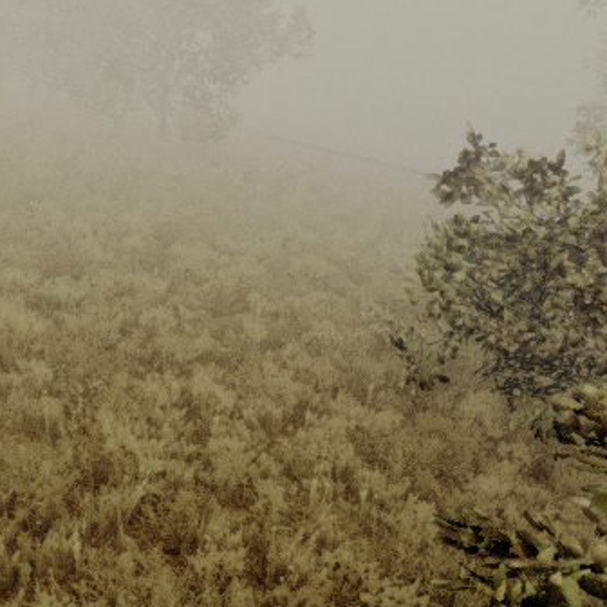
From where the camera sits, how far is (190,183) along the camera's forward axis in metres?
16.0

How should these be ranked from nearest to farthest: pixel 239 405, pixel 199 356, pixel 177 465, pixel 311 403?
pixel 177 465
pixel 239 405
pixel 311 403
pixel 199 356

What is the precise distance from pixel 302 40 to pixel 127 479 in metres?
23.9

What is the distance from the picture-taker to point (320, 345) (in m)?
8.33

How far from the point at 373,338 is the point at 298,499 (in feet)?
12.5

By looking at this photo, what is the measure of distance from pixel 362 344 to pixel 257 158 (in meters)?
19.4

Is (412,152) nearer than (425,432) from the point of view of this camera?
No

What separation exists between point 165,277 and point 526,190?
528 cm

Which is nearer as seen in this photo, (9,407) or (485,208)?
(9,407)

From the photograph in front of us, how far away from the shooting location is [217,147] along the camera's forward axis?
2702cm

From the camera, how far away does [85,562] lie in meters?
4.15

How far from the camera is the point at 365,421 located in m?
6.49

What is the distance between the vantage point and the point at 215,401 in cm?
610

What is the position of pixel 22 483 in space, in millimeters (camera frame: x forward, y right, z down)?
(4309, -2205, 1401)

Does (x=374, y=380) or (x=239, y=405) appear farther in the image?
(x=374, y=380)

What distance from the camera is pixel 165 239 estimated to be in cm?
1095

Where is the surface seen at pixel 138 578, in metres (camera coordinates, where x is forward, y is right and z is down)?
(3.79, -1.11, 1.81)

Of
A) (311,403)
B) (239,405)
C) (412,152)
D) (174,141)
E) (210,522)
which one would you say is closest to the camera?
(210,522)

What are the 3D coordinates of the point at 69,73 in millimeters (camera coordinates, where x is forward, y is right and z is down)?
(23762, -10368, -10215)

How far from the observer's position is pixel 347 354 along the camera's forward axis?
8.42m

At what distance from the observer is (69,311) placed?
756 centimetres

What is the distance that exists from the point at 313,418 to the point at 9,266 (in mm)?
4713
